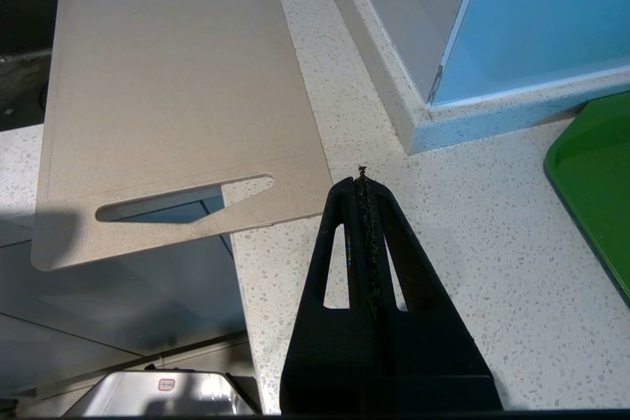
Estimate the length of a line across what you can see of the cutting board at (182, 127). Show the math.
True span ≈ 26.5 cm
Edges: (44, 127), (315, 127)
Span in pixels = 315 − 44 = 271 px
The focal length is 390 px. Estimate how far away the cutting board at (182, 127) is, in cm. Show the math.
Distance = focal length × true span / span in pixels = 390 × 26.5 / 271 = 38.1 cm
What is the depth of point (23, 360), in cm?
73.2
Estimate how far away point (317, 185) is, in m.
0.340
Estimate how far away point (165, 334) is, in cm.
78.8
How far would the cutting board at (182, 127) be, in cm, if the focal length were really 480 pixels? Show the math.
Distance = focal length × true span / span in pixels = 480 × 26.5 / 271 = 46.9 cm
